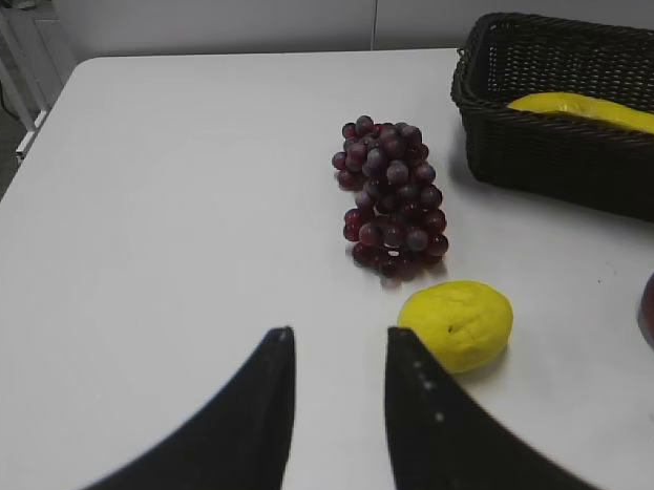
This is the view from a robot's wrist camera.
Input: Give the depth of the spot at x=298, y=309 relative to the camera. Measure in centimeters. No need to be exact.
Output: 39 centimetres.
Input: Seen from the camera, which is farther off, the lemon at x=457, y=324 or the basket wall at x=558, y=160?
Output: The basket wall.
Input: The grapes at x=392, y=207 — depth, in centimeters? No need to be exact.
Output: 40 centimetres.
Input: Give me the depth of the spot at x=333, y=260. Measure in centimeters. No need to be exact.
Output: 42 centimetres.
Input: How distant is the basket wall at x=558, y=160 from the lemon at x=457, y=324, in centimeters? No need to be exact.
Output: 18 centimetres.
Input: Depth of the spot at x=235, y=9 from the viewer, in centimeters? No need to be exact.
Output: 62 centimetres.
Input: Tell me: the spot at x=252, y=239 or the spot at x=329, y=99, which is nearer the camera?
Output: The spot at x=252, y=239.
